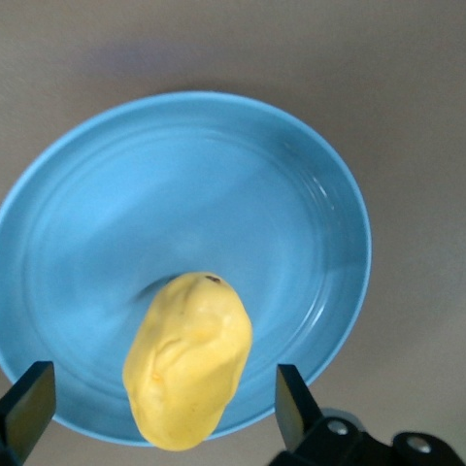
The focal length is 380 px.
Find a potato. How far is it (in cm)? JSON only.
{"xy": [186, 365], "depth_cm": 17.1}
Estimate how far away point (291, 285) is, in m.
0.23
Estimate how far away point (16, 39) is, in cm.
15.9
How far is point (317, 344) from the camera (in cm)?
23.2
